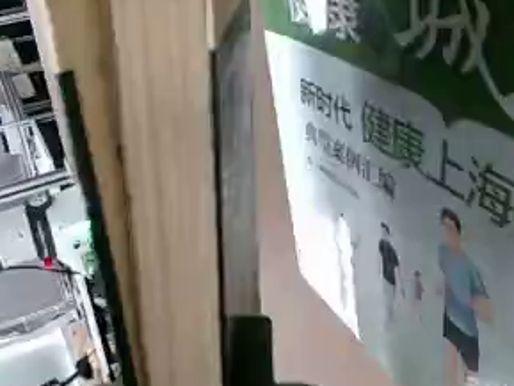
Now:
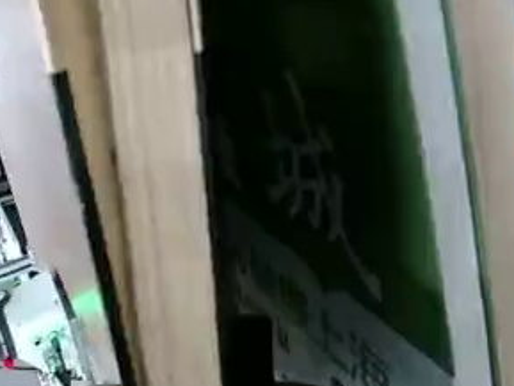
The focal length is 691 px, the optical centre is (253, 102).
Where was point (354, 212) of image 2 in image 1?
[499, 40]
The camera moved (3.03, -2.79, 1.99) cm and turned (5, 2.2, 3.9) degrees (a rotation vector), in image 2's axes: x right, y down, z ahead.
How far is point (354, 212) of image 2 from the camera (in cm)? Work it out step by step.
Same point in image 1: (499, 40)
Lens distortion: small
Corrected for the turn = (499, 40) rotated by (-5, -2.2, -3.9) degrees = (466, 85)
Disparity in y = 85 - 212 = -127 px
Pixels from centre = 85 - 102 = -17 px
Depth = (focal length · move down - pixels from centre · move ahead) / disparity = (691 · (-2.79) - (-17) · 1.99) / (-127) = (-1927.89 - (-33.83)) / (-127) = -1894.06 / (-127) = 14.9 cm
